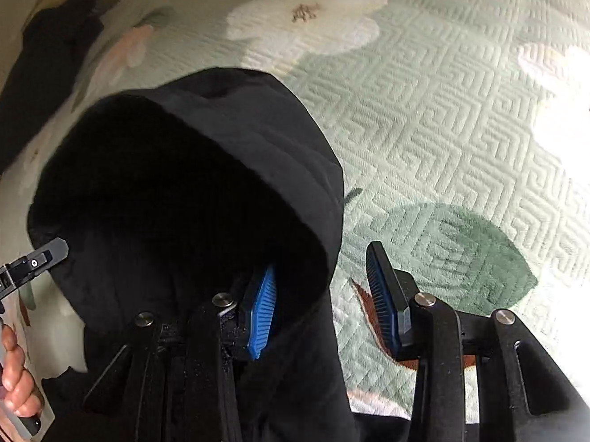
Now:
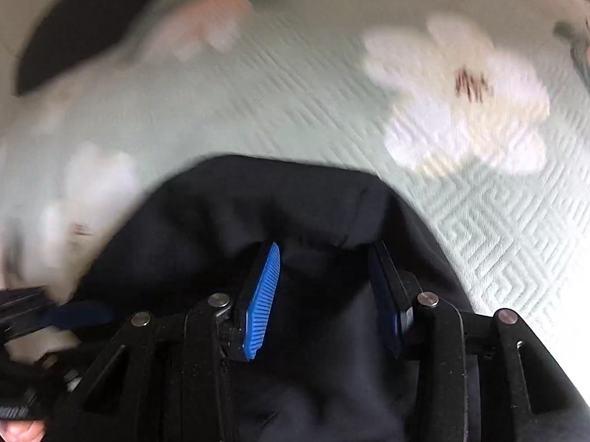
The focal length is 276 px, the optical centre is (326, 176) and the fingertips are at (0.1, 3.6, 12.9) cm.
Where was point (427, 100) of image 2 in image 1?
[270, 35]
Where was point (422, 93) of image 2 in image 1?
[267, 32]
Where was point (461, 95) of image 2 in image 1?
[297, 20]
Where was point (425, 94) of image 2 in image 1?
[269, 32]
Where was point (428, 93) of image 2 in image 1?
[271, 31]
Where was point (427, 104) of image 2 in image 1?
[270, 38]
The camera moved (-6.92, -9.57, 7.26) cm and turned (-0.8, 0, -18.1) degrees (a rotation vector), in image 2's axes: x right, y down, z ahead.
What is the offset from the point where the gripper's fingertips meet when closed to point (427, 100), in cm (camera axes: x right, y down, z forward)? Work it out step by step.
Same point in image 1: (270, 35)
Lens distortion: too large to triangulate
Depth ≈ 15.0 cm
Right of the camera ≈ 5.9 cm
Down from the camera ≈ -4.5 cm
From the fingertips = (right, down, depth) - fingertips = (5.9, -4.5, 15.0) - (0.1, 3.6, 12.9) = (5.8, -8.1, 2.1) cm
Between the fingers? no
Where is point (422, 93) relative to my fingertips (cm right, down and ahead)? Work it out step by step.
Same point in image 1: (267, 32)
Lens distortion: too large to triangulate
Depth ≈ 15.0 cm
Right of the camera ≈ 5.6 cm
Down from the camera ≈ -4.9 cm
From the fingertips = (right, down, depth) - fingertips = (5.6, -4.9, 15.0) - (0.1, 3.6, 12.9) = (5.5, -8.5, 2.1) cm
Between the fingers? no
